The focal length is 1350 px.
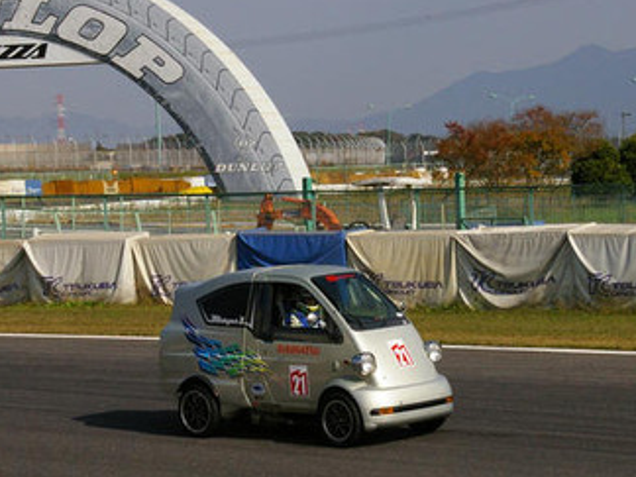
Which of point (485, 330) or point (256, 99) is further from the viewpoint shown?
point (256, 99)

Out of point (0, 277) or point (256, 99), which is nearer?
point (0, 277)

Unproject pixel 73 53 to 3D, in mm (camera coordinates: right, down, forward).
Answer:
(-9444, -7129, 52452)

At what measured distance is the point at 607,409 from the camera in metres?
15.7

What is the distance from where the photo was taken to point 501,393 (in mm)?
17160

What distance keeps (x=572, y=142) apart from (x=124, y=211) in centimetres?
2962

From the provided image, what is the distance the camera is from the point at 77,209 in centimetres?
4244

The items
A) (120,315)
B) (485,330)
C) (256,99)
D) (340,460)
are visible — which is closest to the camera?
(340,460)

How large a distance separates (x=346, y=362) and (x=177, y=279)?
17.0 metres

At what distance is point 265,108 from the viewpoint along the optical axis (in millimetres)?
50781

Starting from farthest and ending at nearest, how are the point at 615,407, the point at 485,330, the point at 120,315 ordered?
the point at 120,315
the point at 485,330
the point at 615,407

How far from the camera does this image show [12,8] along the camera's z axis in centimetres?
5275

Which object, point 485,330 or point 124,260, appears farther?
point 124,260

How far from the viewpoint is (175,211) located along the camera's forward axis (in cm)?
3869

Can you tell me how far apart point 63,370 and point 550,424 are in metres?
9.13

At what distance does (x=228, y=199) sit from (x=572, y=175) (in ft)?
69.9

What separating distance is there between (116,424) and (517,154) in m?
49.7

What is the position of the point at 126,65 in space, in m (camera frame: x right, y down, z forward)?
(-7.25, -6.55, 51.40)

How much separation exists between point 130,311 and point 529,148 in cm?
3751

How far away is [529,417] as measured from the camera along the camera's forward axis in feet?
50.4

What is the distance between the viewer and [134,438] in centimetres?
1507

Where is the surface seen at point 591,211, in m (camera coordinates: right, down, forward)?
(6.77, -0.68, 33.26)

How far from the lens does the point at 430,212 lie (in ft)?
117
